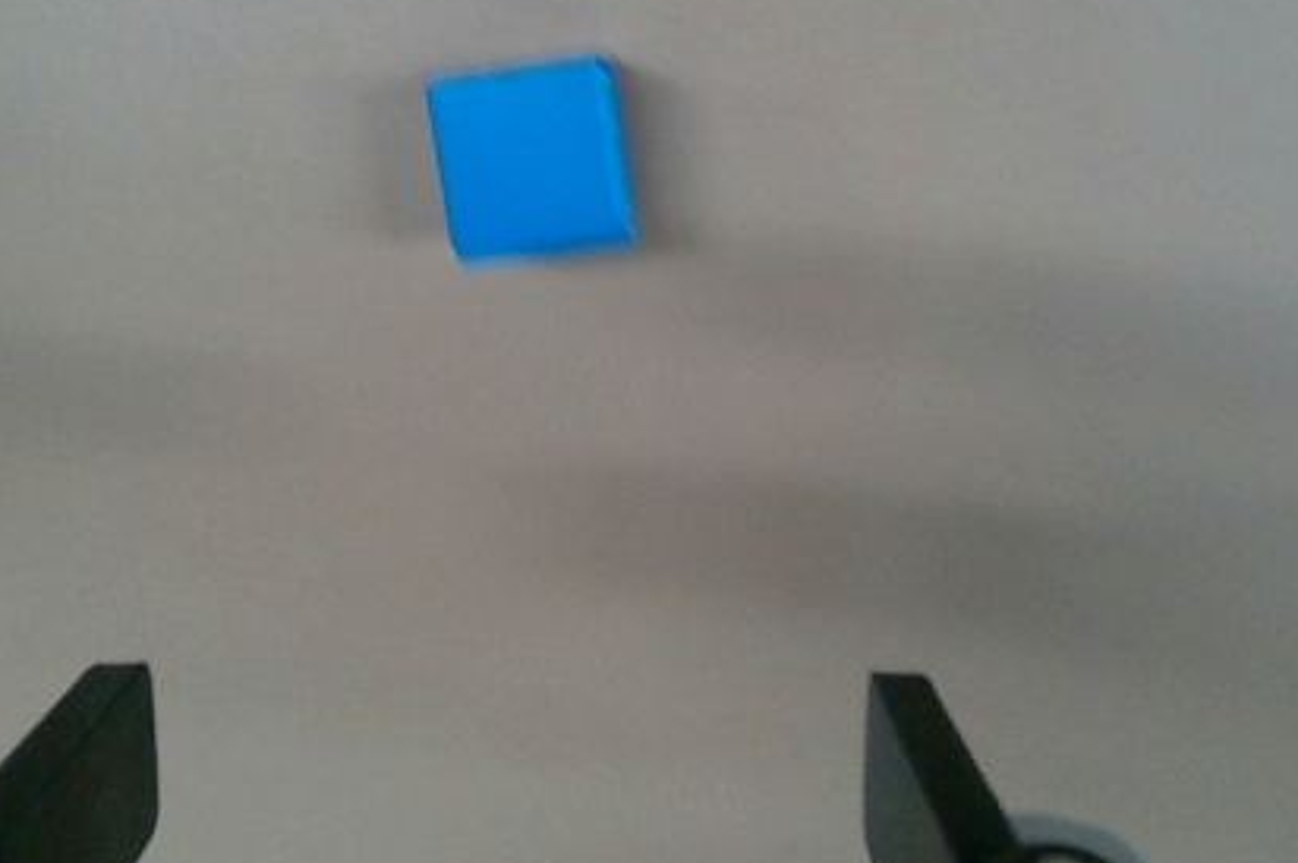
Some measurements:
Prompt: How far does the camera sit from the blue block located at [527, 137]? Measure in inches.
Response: 13

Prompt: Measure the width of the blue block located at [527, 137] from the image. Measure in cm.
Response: 5

